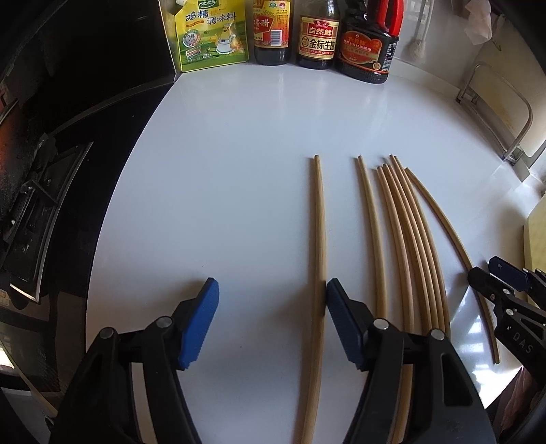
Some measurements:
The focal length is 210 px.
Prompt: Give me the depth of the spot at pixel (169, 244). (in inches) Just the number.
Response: 5.4

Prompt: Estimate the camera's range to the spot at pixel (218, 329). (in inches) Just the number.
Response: 4.5

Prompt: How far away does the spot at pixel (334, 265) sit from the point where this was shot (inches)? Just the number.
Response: 5.2

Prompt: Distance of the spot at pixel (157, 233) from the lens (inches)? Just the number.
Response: 5.6

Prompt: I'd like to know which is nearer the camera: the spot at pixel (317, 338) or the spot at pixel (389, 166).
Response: spot at pixel (317, 338)

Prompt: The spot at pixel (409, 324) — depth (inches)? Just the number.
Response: 4.2

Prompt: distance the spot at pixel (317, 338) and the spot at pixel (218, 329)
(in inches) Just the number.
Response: 2.3

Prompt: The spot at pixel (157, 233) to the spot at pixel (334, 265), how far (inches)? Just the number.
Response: 5.1

